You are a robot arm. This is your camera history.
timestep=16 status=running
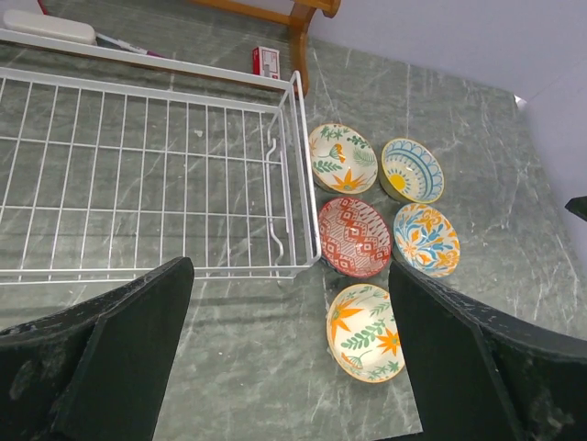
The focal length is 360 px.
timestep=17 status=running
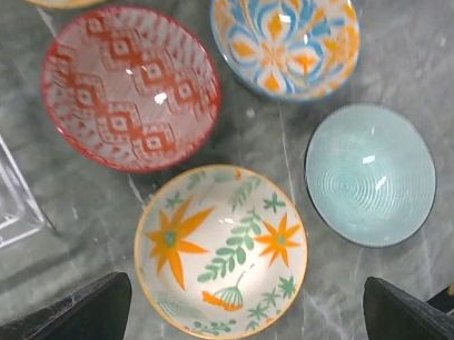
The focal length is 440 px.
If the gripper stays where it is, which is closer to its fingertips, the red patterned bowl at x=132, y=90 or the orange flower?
the orange flower
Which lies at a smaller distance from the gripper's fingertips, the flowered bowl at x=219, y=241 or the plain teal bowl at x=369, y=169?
the flowered bowl
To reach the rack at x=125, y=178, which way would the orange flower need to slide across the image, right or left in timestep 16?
left
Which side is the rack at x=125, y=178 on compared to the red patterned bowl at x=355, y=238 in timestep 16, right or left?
left
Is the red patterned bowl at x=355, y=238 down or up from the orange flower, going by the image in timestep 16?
up
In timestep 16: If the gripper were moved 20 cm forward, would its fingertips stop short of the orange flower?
no
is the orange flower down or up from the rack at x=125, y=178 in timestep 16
down
